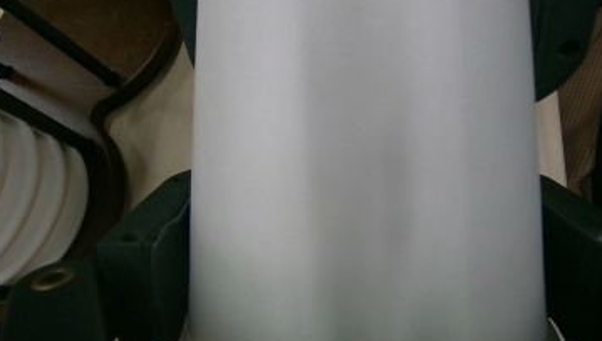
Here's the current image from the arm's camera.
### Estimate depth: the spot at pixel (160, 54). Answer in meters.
I'd estimate 0.195 meters.

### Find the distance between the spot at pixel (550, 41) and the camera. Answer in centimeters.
That's 6.2 centimeters.

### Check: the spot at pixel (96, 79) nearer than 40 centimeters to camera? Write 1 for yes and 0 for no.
1

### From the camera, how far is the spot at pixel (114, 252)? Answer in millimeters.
61 millimeters from the camera.

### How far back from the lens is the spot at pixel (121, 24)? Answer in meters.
0.202 meters or so.

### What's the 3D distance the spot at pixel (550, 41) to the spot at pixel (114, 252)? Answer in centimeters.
Straight line: 8.3 centimeters.

